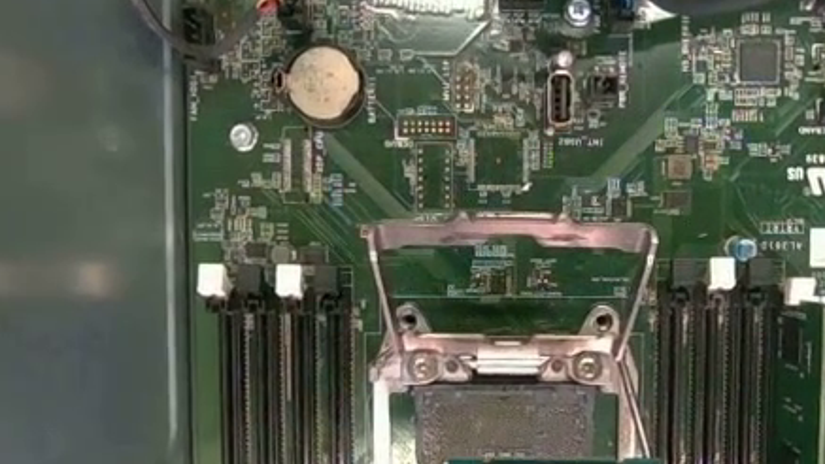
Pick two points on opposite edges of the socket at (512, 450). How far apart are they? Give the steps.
Physical span ≈ 5.9 cm
Edge pixels: (416, 459), (619, 441)
Apparent span = sqrt((619 - 416)^2 + (459 - 441)^2) = 204 px
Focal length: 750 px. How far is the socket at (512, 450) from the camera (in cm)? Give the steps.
Depth = focal length * physical span / apparent span = 750 * 5.9 / 204 = 21.7 cm
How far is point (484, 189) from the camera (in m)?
0.21
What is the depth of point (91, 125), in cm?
16.7
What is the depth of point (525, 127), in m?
0.21
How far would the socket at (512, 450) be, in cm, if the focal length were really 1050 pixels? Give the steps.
Depth = focal length * physical span / apparent span = 1050 * 5.9 / 204 = 30.4 cm
